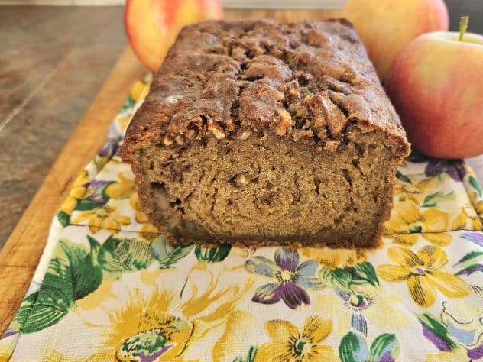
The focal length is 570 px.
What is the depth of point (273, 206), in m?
0.257
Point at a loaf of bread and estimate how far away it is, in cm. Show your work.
Pixel: (267, 137)
Edge pixels: (128, 132), (407, 143)
Apparent span = √((407 - 128)² + (143 - 132)²) = 279 px
True span ≈ 12.4 cm
Distance = focal length · true span / apparent span = 570 · 12.4 / 279 = 25.3 cm
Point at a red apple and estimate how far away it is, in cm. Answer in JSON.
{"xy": [457, 92], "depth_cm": 27.5}
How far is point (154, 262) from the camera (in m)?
0.255
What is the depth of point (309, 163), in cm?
24.5
